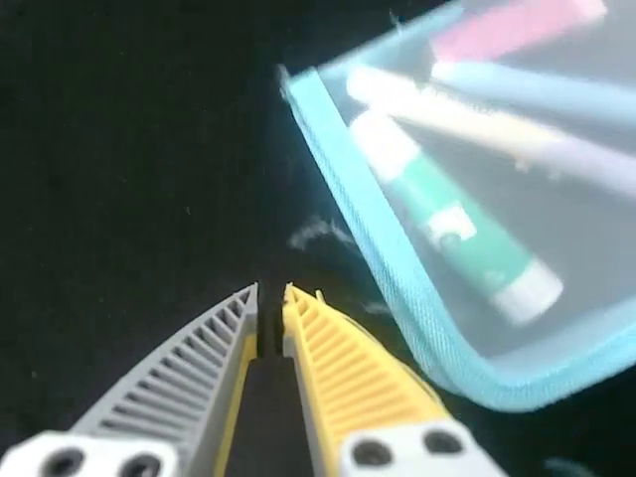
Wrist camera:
camera range to the spot at (256,126) (cm)	17.5
camera-to-spot at (433,135) distance (cm)	16.4
the spot at (362,81) distance from lens (cm)	17.3
Euclidean the spot at (433,135)–the spot at (362,81) (cm)	3.5
the spot at (134,18) distance from viewpoint (cm)	19.2
